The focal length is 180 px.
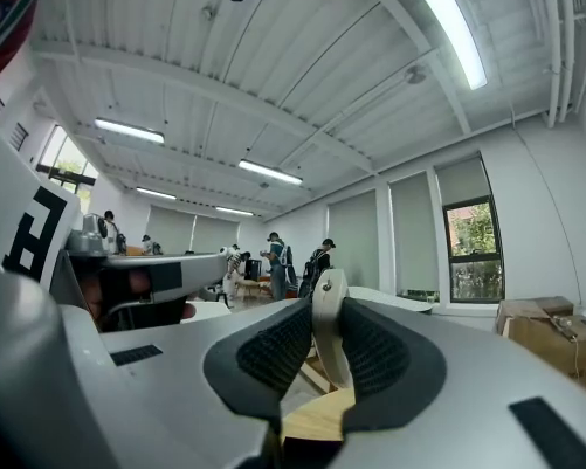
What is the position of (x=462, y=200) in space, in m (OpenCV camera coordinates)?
(2.612, -0.466, 1.953)

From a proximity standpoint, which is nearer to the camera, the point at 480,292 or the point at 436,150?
the point at 480,292

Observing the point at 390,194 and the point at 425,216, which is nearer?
the point at 425,216

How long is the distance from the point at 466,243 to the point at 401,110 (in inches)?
88.63

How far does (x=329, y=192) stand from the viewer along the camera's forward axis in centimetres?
429.1

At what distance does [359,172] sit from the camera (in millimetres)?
3435

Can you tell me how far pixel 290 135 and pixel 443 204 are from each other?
9.245 ft

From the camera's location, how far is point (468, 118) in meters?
1.428

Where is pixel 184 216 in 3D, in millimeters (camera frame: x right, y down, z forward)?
(-3719, -514, 5768)

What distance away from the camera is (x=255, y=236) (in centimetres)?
618.4

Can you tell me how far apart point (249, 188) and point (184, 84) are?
3585 millimetres

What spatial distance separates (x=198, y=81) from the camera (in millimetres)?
1587

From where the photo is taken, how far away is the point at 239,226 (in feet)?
20.635

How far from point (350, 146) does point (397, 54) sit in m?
1.751

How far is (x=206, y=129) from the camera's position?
2.632m

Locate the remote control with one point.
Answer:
[326, 323]

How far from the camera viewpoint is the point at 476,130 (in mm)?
1408

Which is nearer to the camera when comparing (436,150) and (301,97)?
(301,97)
